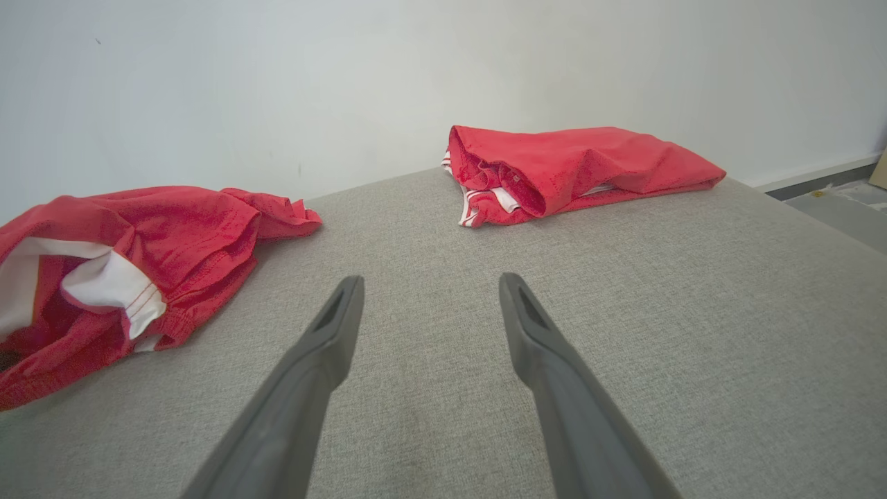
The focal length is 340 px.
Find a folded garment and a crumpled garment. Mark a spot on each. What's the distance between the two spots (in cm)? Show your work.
Folded garment: pixel (575, 166), depth ≈ 24.7 cm
Crumpled garment: pixel (139, 236), depth ≈ 23.5 cm
Offset across the image ≈ 32.1 cm
Depth offset = 24.7 − 23.5 = 1.2 cm
Total distance = √(offset across the image² + depth offset²) = √(32.1² + 1.2²) = 32.1 cm
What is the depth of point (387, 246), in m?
0.279
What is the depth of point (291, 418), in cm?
6.3
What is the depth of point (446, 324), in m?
0.205
